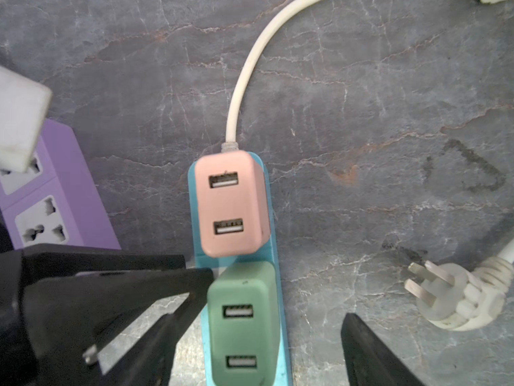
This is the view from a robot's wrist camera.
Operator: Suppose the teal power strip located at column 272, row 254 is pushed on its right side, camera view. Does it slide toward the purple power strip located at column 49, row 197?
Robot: Yes.
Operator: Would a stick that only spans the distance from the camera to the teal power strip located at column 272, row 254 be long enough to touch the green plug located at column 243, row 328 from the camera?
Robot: Yes.
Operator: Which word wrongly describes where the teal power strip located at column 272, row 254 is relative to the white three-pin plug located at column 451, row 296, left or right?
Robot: Right.
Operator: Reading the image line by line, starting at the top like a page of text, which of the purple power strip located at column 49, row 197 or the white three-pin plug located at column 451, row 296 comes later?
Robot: The white three-pin plug.
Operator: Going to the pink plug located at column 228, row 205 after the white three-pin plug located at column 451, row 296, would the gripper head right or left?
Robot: Left.
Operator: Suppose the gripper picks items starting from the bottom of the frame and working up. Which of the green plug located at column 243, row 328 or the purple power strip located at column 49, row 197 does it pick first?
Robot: The green plug.
